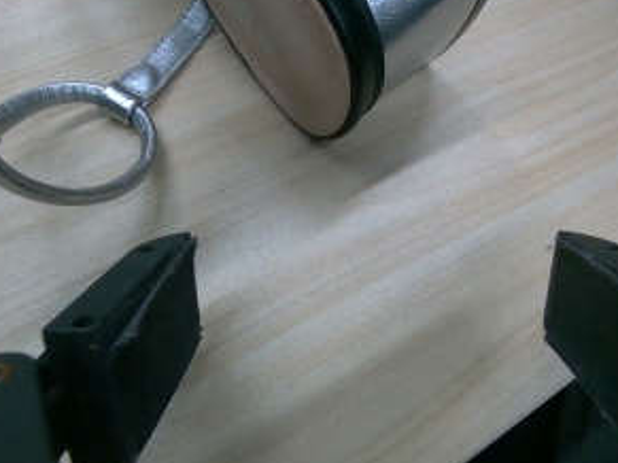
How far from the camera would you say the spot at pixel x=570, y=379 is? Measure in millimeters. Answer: 111 mm
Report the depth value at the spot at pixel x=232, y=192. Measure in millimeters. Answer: 129 mm
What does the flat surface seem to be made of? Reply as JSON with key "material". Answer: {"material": "wood"}
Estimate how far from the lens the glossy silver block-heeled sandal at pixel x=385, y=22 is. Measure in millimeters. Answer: 96 mm
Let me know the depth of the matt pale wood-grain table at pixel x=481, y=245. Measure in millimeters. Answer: 126 mm
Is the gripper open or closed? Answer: The gripper is open.
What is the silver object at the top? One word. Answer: Sandal
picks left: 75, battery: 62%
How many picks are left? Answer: There are 75 picks left.
